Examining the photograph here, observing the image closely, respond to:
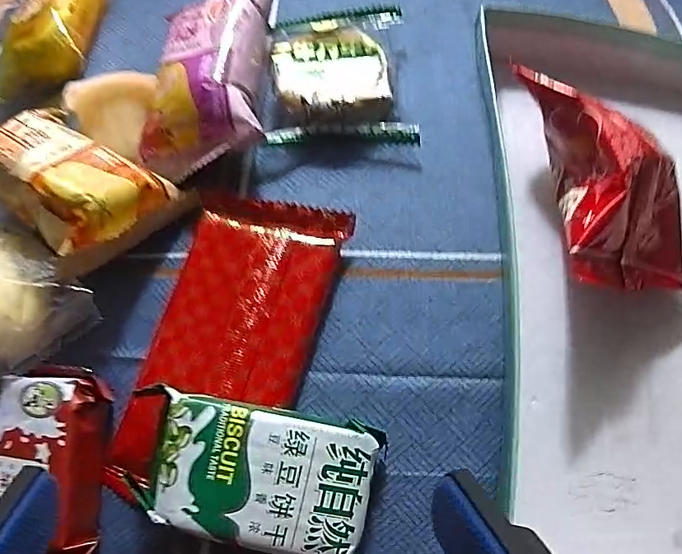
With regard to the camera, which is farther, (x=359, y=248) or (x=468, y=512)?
(x=359, y=248)

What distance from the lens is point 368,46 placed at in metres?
0.239

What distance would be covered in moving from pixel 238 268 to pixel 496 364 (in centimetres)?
11.1

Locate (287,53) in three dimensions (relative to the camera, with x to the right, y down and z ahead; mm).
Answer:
(-23, -113, 238)

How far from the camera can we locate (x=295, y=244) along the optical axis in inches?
8.25

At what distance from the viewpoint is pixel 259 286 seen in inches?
7.95

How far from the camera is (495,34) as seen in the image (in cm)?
23.9

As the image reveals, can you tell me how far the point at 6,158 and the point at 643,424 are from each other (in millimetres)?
281

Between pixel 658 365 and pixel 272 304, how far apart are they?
165 millimetres

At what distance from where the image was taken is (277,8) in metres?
0.286

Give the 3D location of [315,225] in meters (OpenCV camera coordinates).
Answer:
(-0.010, -0.021, 0.213)

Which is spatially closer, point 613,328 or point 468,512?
point 468,512

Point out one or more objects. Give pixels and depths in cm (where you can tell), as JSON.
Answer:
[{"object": "red flat pack", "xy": [249, 300], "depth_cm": 20.0}, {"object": "teal-rimmed white tray", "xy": [644, 490]}, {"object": "red-and-white pack", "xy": [42, 440], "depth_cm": 15.5}, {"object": "yellow pack", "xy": [56, 21]}, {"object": "green-striped pack", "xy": [332, 75]}, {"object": "purple pack", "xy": [217, 77]}]

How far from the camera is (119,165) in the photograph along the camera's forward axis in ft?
0.649

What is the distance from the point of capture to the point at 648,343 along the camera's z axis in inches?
7.32

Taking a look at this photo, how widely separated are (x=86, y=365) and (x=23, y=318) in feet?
0.122

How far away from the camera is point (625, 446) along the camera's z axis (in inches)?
6.76
